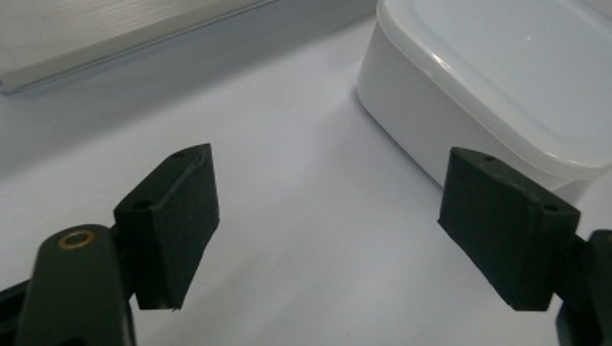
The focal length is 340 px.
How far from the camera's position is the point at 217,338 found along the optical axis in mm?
134

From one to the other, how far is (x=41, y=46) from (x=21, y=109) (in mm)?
34

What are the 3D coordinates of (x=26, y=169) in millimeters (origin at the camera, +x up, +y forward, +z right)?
(1, 153, -127)

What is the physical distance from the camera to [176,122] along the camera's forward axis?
0.180 metres

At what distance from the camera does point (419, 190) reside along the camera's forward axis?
0.188 meters

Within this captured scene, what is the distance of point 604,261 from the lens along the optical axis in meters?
0.064

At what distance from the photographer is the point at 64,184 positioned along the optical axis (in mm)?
153

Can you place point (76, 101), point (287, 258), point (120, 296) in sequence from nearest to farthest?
point (120, 296)
point (287, 258)
point (76, 101)

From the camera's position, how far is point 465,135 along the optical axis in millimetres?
153

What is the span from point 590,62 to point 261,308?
0.188 m

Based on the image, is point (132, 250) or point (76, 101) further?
point (76, 101)

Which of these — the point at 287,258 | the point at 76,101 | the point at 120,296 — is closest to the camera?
the point at 120,296

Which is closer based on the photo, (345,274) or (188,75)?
(345,274)

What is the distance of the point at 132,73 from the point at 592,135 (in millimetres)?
221

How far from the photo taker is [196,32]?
216 millimetres

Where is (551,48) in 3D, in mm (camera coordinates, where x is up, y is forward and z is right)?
(58, 160, 115)

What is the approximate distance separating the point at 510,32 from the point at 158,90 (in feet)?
0.591

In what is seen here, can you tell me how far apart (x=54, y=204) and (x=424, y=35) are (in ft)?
0.579

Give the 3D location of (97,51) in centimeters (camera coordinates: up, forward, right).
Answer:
(6.5, 18.2, -11.1)

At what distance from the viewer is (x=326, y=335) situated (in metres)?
0.142

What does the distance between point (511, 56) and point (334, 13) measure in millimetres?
139

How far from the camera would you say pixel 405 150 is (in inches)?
7.64
